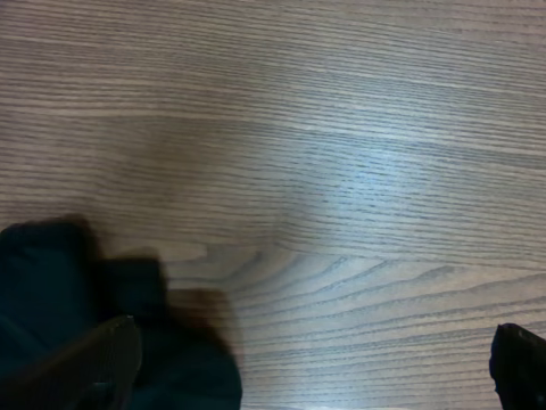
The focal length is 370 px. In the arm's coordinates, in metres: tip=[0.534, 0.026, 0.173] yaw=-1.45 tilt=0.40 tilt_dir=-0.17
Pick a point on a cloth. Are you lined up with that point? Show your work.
Cloth: pixel (36, 289)
Spot straight below the gripper: (286, 233)
Offset right in the image ≈ -0.156 m
Offset up in the image ≈ -0.029 m
Image right, in the arm's axes = (cos(yaw), sin(yaw)) = (cos(-1.45), sin(-1.45)) = (0.121, -0.993)
Image up, in the arm's axes = (-sin(yaw), cos(yaw)) = (0.993, 0.121)
Move = offset right × image right + offset up × image up = -0.156 × (0.121, -0.993) + (-0.029) × (0.993, 0.121) = (-0.048, 0.151) m
Goal = tip + move = (0.534, 0.026) + (-0.048, 0.151) = (0.486, 0.177) m
Distance to move = √((-0.048)² + 0.151²) = 0.158 m
Lined up (within 0.02 m)? 0.158 ≥ 0.02, so no
